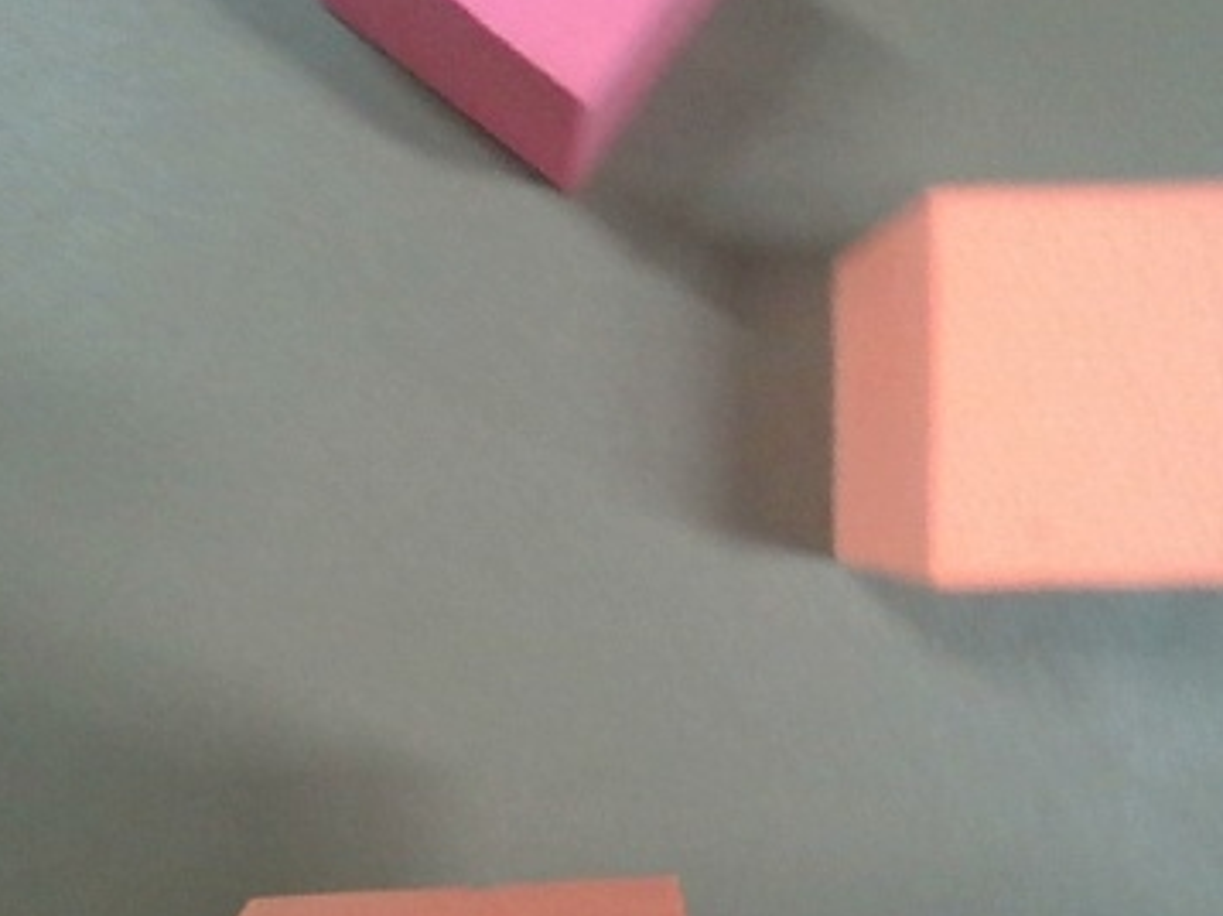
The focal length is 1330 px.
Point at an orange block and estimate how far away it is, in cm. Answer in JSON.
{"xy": [1074, 367], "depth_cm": 20.4}
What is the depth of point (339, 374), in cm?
25.8
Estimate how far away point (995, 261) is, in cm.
20.2
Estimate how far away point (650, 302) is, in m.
0.259
